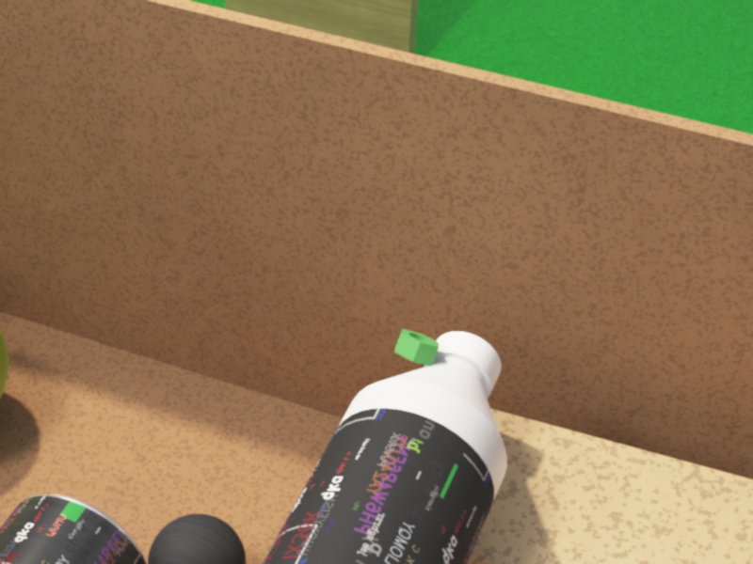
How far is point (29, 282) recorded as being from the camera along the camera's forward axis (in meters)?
0.744

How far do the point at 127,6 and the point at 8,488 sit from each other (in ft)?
0.781

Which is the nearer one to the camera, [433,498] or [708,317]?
[433,498]

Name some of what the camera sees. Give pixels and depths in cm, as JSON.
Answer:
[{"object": "nut", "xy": [417, 347], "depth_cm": 56.8}]

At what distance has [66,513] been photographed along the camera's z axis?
0.582 metres

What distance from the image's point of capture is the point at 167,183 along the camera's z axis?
26.07 inches

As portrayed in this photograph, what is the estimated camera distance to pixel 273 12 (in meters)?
2.385

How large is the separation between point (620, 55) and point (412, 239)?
1906mm

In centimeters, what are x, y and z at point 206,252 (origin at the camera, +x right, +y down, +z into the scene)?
(-8.2, -1.4, 68.1)

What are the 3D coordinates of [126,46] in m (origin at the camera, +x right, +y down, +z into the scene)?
(-0.109, -0.103, 0.620)

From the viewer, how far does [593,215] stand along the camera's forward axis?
0.582 m

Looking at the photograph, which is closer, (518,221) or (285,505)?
(518,221)

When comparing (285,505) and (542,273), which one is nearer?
(542,273)

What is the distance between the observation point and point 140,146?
0.653m

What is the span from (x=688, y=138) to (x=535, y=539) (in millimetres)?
170

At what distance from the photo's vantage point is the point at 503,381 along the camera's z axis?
2.164ft

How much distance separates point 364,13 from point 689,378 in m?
1.781

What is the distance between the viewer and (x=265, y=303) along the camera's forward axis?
687 millimetres
